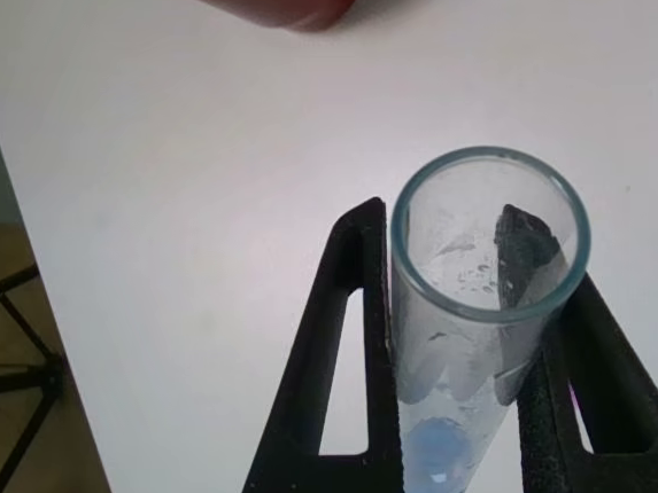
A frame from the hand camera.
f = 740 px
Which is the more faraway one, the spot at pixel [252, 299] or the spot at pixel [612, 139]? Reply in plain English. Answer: Looking at the spot at pixel [252, 299] and the spot at pixel [612, 139], the one further back is the spot at pixel [252, 299].
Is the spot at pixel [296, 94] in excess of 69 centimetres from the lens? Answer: no
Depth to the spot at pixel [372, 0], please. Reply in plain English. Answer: Measured from the camera, the spot at pixel [372, 0] is 37.6 centimetres away.
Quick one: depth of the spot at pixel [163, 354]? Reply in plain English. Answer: From where the picture was taken, the spot at pixel [163, 354] is about 44.6 centimetres away.
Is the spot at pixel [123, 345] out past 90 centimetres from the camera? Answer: no
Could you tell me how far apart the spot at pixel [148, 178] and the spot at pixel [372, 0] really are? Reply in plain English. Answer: As the crow flies, the spot at pixel [148, 178] to the spot at pixel [372, 0] is 17.4 centimetres.
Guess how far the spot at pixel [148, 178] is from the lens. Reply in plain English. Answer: The depth at the spot at pixel [148, 178] is 45.5 centimetres.
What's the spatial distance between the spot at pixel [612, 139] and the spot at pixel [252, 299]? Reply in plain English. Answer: The estimated distance from the spot at pixel [252, 299] to the spot at pixel [612, 139] is 20.7 centimetres.
